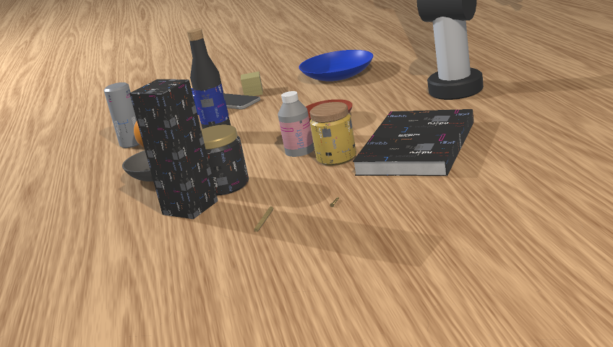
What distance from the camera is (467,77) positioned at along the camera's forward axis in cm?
161.8

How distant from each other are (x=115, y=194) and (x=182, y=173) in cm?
24.8

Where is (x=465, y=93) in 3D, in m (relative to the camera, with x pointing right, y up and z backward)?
(0.328, 0.164, -1.604)

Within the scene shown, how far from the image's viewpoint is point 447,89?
160.5 centimetres

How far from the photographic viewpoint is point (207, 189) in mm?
1319

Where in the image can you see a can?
[121,113]

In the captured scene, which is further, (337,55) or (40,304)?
(337,55)

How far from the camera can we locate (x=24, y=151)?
1783 mm

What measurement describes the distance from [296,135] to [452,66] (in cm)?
38.5

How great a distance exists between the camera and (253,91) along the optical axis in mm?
1869

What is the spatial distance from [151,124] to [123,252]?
208 millimetres

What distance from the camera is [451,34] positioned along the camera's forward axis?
5.177 ft

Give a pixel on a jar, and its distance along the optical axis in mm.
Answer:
(332, 134), 1373 mm

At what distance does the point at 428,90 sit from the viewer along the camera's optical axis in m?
1.70

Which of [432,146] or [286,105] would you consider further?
[286,105]

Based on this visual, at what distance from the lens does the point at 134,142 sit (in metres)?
1.68

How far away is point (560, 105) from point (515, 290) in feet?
2.08

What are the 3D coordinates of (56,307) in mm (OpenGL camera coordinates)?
(-354, -190, -1106)

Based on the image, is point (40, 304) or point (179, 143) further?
point (179, 143)
